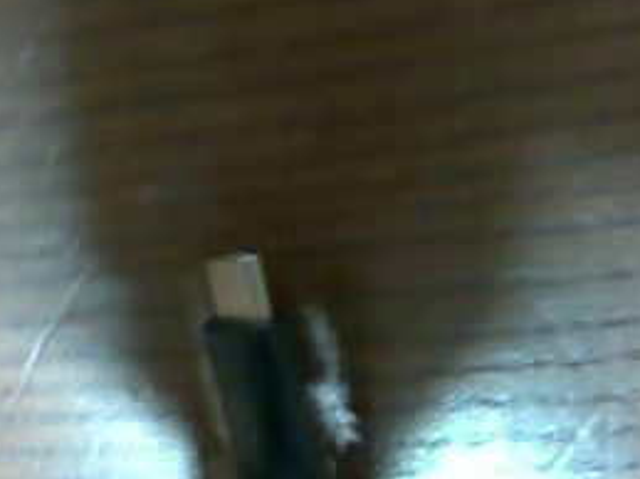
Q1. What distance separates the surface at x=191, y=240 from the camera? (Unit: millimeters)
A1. 87

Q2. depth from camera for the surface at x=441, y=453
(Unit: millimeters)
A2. 97

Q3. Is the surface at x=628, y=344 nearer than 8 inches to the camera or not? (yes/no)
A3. Yes.

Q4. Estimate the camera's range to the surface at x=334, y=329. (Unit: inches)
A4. 3.6

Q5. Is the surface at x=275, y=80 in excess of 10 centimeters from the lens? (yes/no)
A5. No.

